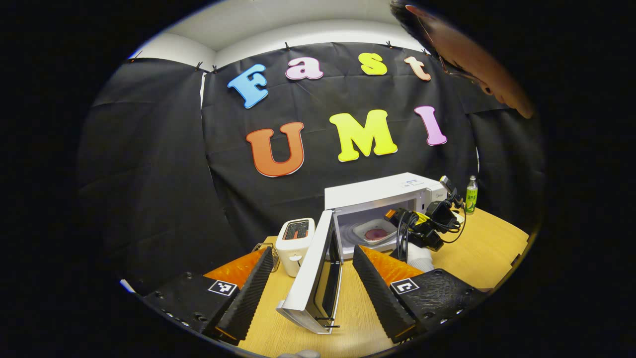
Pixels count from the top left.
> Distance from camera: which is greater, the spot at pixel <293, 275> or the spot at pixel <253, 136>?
The spot at pixel <253, 136>.
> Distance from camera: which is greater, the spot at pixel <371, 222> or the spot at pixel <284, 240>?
The spot at pixel <371, 222>.
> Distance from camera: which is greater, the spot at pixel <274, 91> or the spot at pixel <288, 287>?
The spot at pixel <274, 91>.
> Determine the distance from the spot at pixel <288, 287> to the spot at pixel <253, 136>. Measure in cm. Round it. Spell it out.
Seventy-eight centimetres.
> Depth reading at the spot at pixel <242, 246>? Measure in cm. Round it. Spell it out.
Eighty-one centimetres.
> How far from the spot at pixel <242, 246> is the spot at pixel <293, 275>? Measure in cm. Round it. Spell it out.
Fifty-five centimetres.
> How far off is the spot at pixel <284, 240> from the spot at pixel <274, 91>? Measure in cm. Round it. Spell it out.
Eighty-six centimetres.
